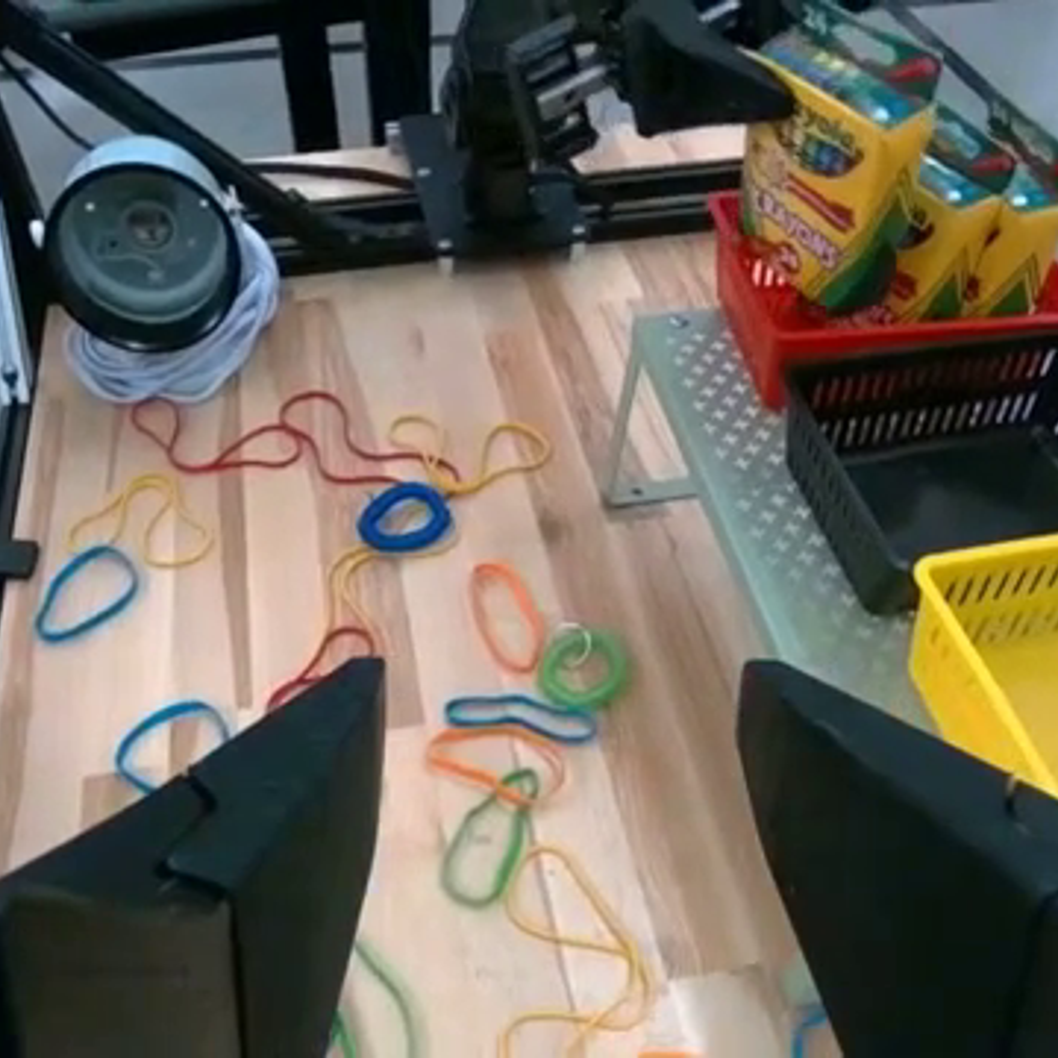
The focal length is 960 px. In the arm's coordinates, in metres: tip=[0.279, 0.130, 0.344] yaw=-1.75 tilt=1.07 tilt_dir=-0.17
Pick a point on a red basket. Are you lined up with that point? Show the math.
Red basket: pixel (900, 333)
Spot straight below the gripper: below the image
Gap right in the image ~ 0.164 m
Gap up in the image ~ 0.272 m
Image right, in the arm's axes = (cos(yaw), sin(yaw)) = (cos(-1.75), sin(-1.75)) = (-0.178, -0.984)
Image up, in the arm's axes = (-sin(yaw), cos(yaw)) = (0.984, -0.178)
Move = gap right * image right + gap up * image up = 0.164 * (-0.178, -0.984) + 0.272 * (0.984, -0.178) = (0.238, -0.210) m
Goal = tip + move = (0.279, 0.130) + (0.238, -0.210) = (0.517, -0.080) m
Length of the move = sqrt(0.238**2 + (-0.210)**2) = 0.317 m
Lined up (within 0.02 m)? 0.317 >= 0.02, so no
